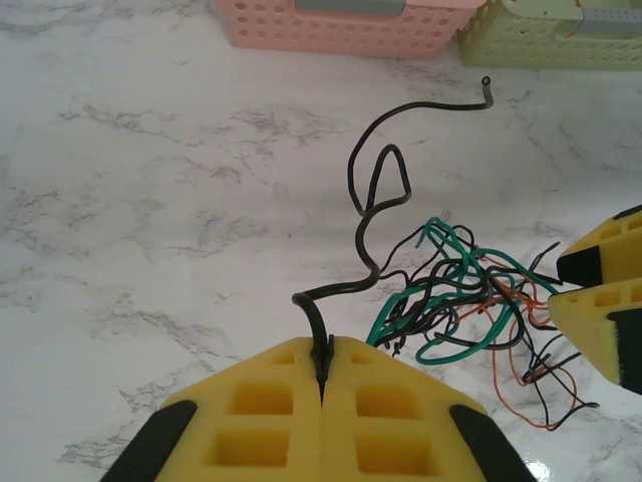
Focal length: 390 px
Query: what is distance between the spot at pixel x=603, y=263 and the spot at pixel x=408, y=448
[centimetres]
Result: Looks like 19.1 centimetres.
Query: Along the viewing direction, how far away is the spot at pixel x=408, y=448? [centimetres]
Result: Its depth is about 6.1 centimetres.
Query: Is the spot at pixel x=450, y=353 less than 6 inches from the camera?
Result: no
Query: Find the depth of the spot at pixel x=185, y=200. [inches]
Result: I'd say 12.5 inches.
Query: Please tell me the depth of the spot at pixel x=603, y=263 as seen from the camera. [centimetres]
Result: It's about 19.8 centimetres away.
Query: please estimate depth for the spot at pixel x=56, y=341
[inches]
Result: I'd say 11.2 inches.
